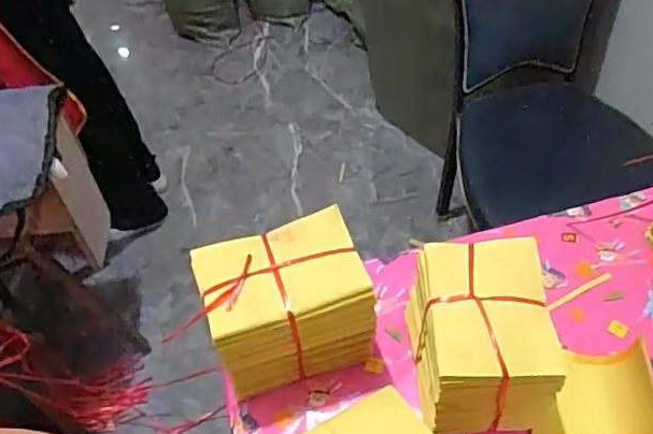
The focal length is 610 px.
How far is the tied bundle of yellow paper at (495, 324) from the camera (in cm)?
64.0
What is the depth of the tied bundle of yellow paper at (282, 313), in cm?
65.9
